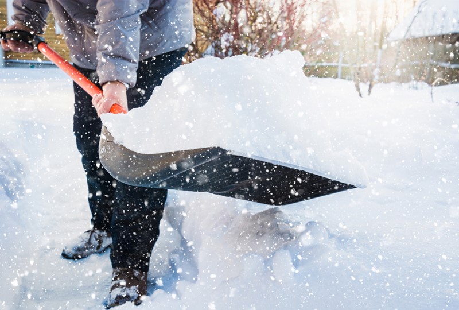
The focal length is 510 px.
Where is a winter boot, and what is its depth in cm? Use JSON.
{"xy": [88, 244], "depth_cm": 219.3}
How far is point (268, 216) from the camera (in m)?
1.990
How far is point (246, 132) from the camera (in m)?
1.452
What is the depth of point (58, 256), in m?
2.156
